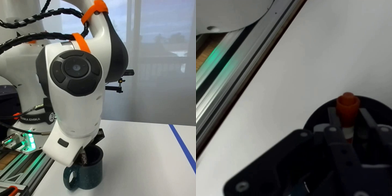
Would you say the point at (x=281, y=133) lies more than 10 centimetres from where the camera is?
yes
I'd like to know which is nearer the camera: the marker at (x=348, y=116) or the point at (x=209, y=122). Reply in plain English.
the marker at (x=348, y=116)
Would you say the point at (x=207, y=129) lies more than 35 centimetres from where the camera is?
no
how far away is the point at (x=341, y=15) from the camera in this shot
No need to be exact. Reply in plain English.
Depth: 31 centimetres.
